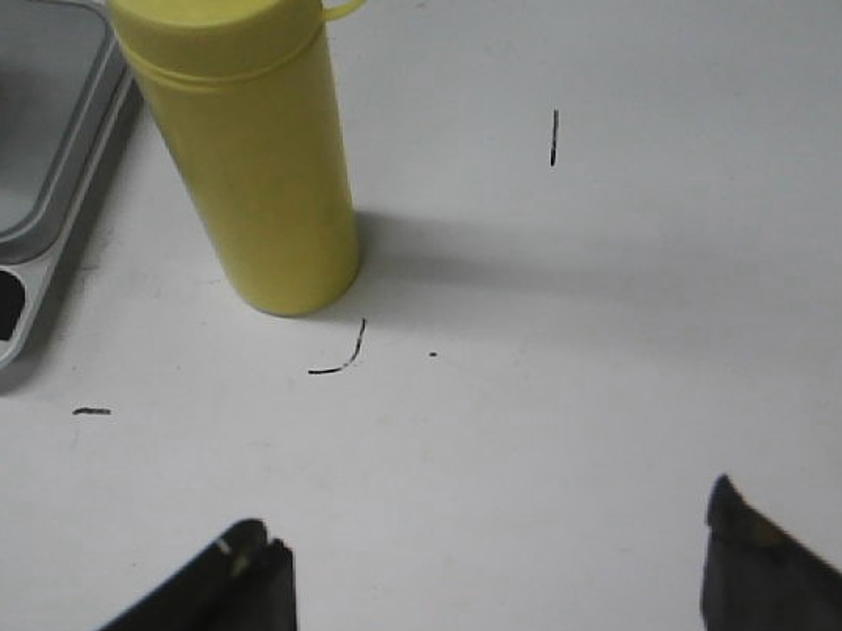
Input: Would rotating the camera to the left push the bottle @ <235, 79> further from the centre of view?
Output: no
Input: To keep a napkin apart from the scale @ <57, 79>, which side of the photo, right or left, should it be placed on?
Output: right
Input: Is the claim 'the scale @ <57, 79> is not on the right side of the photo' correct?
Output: yes
